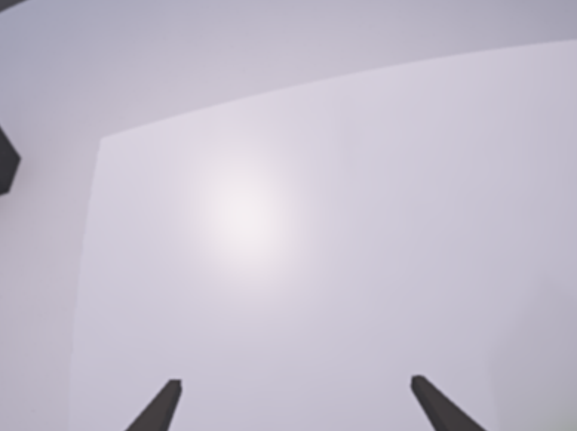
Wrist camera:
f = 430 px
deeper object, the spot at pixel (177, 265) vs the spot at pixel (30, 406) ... spot at pixel (30, 406)
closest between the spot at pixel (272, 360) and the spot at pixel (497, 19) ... spot at pixel (272, 360)
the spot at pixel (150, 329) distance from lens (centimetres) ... 23.4
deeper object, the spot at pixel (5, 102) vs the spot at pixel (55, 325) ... spot at pixel (5, 102)
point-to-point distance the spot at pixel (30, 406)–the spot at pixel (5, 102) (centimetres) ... 168.4
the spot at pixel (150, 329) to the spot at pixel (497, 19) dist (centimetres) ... 198.2
